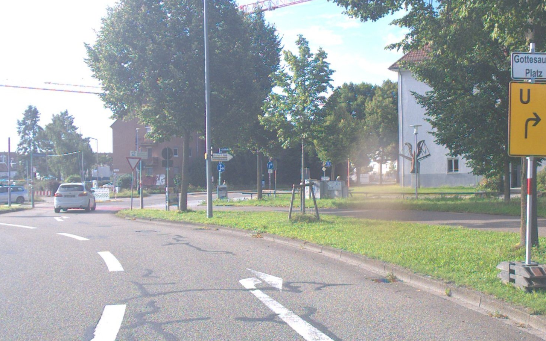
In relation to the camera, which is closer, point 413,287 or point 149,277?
point 413,287

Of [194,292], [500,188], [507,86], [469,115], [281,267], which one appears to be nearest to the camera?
[507,86]

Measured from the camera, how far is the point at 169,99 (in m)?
25.1

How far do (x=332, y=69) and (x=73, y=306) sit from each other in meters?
13.2

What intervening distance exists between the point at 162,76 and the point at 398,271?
18.1 m

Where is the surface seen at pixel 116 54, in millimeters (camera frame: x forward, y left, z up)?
(25434, 6429, 4544)

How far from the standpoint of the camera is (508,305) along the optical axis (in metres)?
6.89

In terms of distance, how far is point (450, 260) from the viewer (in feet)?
31.3

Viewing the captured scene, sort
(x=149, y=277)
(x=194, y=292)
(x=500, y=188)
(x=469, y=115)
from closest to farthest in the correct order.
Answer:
1. (x=194, y=292)
2. (x=149, y=277)
3. (x=469, y=115)
4. (x=500, y=188)

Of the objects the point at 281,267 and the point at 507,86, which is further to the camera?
the point at 281,267

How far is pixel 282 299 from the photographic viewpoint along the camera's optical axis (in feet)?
25.5

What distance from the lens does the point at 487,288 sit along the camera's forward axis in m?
7.48

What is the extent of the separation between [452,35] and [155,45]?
53.2ft

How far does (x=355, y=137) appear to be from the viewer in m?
76.5

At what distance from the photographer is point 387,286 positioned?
27.7 feet

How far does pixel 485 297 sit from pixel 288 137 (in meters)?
12.6

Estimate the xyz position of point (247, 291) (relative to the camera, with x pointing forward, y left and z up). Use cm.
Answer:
(831, 34, -158)

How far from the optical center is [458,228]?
50.4 ft

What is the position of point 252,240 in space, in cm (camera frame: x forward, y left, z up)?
(1545, 51, -169)

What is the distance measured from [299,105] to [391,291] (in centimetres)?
1163

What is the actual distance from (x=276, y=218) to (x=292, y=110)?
149 inches

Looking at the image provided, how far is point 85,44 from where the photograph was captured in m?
26.6

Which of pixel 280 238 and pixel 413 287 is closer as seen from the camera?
pixel 413 287
